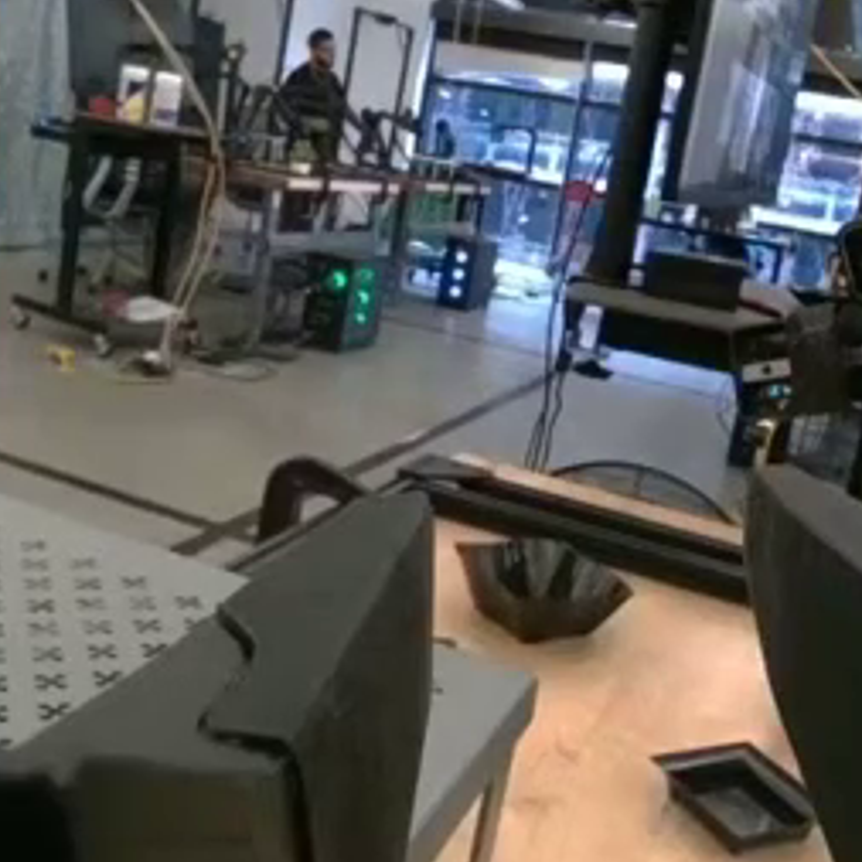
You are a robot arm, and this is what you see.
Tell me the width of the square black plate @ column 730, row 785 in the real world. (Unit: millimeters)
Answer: ~58 mm
